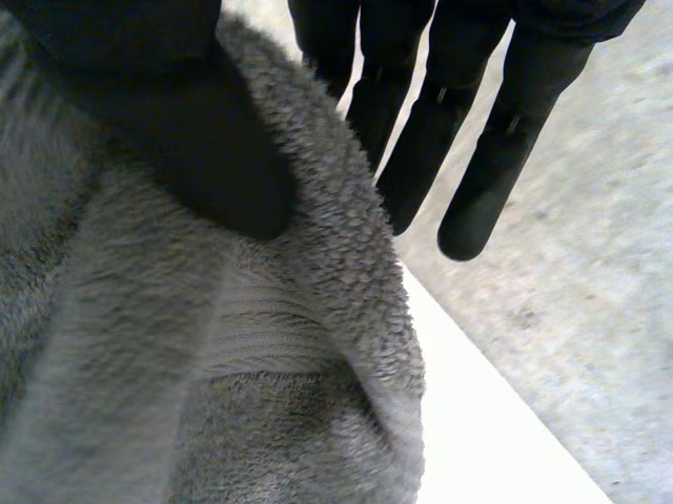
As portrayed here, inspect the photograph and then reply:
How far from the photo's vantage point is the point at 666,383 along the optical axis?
1.395 ft

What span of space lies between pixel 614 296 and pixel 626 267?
3.4 cm

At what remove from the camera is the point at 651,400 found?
43.1 centimetres

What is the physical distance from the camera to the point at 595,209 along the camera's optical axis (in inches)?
18.01

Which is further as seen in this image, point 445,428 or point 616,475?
point 616,475

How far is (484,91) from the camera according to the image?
1.703 ft

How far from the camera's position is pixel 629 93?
442mm

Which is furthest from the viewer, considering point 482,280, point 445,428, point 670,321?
point 482,280

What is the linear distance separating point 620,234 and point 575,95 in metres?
0.166

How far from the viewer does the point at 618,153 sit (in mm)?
447

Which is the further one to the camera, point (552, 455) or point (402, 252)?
point (402, 252)

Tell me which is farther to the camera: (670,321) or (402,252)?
(402,252)

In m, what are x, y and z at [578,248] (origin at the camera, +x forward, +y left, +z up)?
(0.466, -0.278, 0.000)

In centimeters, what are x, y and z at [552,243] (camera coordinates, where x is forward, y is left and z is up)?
(47.9, -25.5, 0.6)

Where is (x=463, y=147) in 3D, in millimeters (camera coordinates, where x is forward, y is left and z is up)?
(532, -168, 130)

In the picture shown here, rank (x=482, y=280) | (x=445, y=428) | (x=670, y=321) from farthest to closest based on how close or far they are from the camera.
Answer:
(x=482, y=280), (x=670, y=321), (x=445, y=428)

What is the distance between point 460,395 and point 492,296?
17.0 cm

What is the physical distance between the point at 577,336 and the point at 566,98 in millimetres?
274

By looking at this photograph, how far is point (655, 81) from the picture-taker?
43.1 cm

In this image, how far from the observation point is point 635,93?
1.442ft

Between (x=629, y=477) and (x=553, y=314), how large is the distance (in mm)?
184

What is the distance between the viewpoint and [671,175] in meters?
0.424
